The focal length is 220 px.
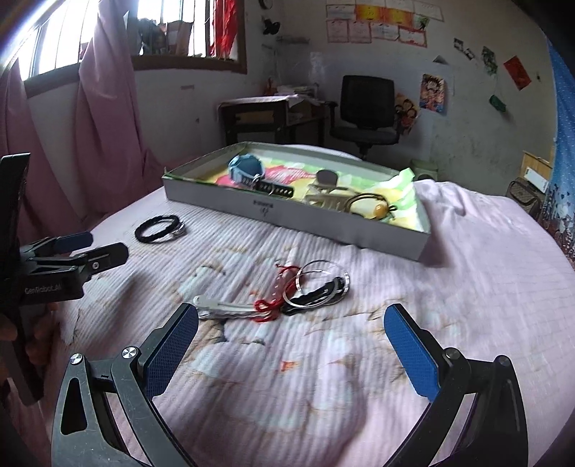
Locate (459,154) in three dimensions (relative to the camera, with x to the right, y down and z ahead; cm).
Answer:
(168.9, -87.0, 156.8)

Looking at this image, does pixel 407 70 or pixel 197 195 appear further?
pixel 407 70

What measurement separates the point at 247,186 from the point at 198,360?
0.248 meters

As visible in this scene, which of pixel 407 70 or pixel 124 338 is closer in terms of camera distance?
pixel 124 338

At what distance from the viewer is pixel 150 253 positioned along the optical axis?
181mm

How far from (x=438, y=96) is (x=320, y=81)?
1142 mm

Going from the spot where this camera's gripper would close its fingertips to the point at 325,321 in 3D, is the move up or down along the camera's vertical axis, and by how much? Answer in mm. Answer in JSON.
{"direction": "down", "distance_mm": 22}

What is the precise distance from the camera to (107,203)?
50.4 centimetres

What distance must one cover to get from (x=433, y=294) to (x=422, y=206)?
5.31 inches

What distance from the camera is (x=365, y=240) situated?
0.221m

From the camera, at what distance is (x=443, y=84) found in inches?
49.57

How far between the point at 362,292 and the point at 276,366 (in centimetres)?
9.5

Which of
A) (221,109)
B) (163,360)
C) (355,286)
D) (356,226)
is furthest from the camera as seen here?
(221,109)

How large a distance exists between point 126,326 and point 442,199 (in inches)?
22.11

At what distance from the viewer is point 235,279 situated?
0.588 feet

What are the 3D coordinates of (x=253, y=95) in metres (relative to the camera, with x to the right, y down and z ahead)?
(-0.247, -1.037, 1.303)

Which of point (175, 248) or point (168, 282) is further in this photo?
point (175, 248)

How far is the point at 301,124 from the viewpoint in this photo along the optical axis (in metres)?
1.252

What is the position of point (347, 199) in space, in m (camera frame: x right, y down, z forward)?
(0.069, -0.050, 0.250)

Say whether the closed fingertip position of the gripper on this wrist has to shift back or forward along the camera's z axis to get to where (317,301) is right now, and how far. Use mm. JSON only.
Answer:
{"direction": "forward", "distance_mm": 41}

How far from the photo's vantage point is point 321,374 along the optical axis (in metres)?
0.112

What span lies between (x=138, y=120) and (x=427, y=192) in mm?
863

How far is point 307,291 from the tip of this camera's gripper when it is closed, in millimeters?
56

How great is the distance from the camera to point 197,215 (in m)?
0.252

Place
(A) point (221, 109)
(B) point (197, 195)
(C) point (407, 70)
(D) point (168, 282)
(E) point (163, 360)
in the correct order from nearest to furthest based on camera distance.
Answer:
(E) point (163, 360)
(D) point (168, 282)
(B) point (197, 195)
(A) point (221, 109)
(C) point (407, 70)

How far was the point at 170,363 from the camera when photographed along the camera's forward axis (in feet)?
0.237

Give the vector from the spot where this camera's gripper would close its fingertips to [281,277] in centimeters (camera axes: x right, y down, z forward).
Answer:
(-0.7, -0.6, 6.1)
